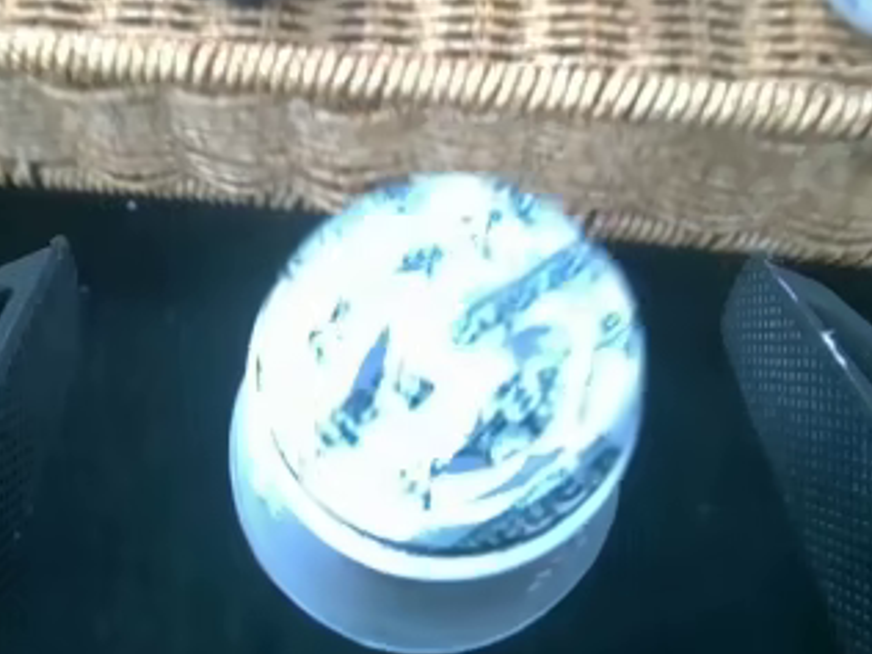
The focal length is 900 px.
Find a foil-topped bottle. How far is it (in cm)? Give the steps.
Pixel: (437, 412)
Edge pixels: (248, 366), (628, 461)
Apparent size = sqrt((628 - 248)^2 + (461 - 366)^2) = 392 px
Real size: about 3.2 cm
Depth = focal length * real size / apparent size = 900 * 3.2 / 392 = 7.3 cm
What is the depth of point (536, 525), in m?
0.070
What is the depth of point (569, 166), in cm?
19.3
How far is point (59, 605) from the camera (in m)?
0.203
